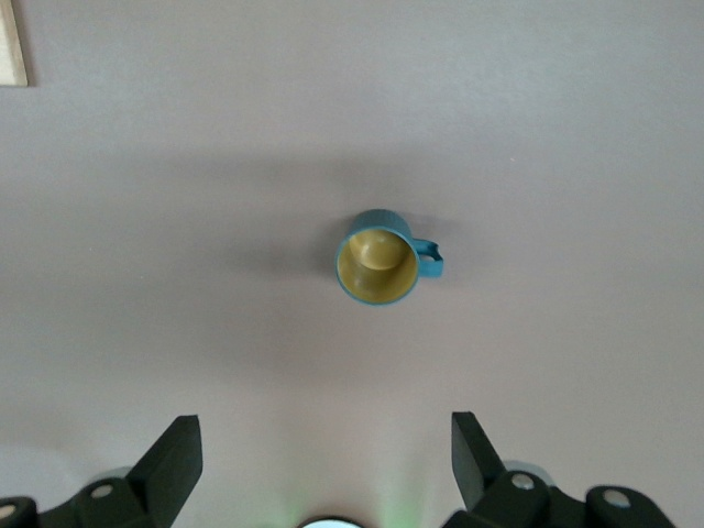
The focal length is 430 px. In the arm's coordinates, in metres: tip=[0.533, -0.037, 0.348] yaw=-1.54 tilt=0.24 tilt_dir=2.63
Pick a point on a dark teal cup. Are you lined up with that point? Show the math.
Dark teal cup: at (378, 256)
Going straight down, the gripper lands at: (379, 223)
Error right in the image ~ 0.001 m
Error up in the image ~ -0.038 m
Image right, in the arm's axes = (cos(yaw), sin(yaw)) = (cos(-1.54), sin(-1.54)) = (0.031, -1.000)
Image up, in the arm's axes = (-sin(yaw), cos(yaw)) = (1.000, 0.031)
Move = error right * image right + error up * image up = 0.001 * (0.031, -1.000) + (-0.038) * (1.000, 0.031) = (-0.038, -0.002) m
Target = tip + move = (0.533, -0.037) + (-0.038, -0.002) = (0.495, -0.039) m
Length of the move = sqrt((-0.038)**2 + (-0.002)**2) = 0.038 m
Lined up (within 0.02 m)? 0.038 >= 0.02, so no
